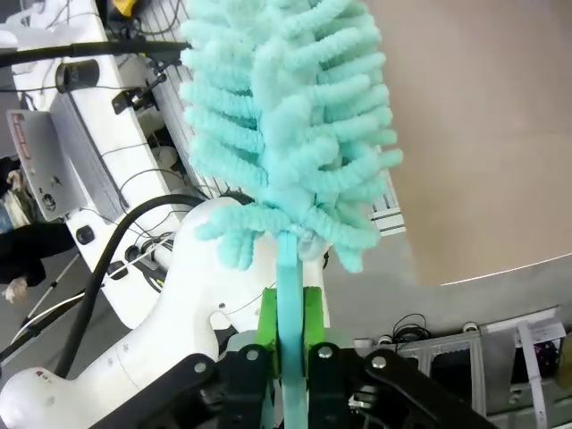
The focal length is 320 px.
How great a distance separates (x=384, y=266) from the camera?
59.25 inches

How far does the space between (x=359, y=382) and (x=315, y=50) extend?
10.4 cm

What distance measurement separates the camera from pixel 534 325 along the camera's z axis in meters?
1.299

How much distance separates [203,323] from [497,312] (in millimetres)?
1594

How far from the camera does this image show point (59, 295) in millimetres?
1844

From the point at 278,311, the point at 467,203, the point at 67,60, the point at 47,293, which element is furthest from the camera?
the point at 47,293

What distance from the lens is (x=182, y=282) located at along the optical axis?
0.342 m

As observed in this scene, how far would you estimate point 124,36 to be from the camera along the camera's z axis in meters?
0.699

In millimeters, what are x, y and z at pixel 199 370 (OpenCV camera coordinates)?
(-27, 47, 93)

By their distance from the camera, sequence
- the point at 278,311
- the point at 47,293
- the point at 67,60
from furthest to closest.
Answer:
1. the point at 47,293
2. the point at 67,60
3. the point at 278,311

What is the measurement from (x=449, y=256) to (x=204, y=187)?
59.8 cm

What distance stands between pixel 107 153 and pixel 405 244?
125.7 centimetres

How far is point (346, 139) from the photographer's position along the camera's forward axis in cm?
10.6

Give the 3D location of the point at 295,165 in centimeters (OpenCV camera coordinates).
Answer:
(0.3, -1.7, 9.9)

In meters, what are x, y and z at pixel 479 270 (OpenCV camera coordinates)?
(0.338, 0.085, 0.489)

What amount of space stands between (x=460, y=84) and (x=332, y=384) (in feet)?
1.516

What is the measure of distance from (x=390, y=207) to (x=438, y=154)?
216 millimetres

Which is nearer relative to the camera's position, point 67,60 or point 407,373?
point 407,373

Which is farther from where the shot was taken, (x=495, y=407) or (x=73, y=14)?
(x=495, y=407)

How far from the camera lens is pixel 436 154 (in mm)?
449

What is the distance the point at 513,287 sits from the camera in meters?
1.276

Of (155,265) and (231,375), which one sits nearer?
(231,375)

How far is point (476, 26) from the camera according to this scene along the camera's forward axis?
34.3 centimetres
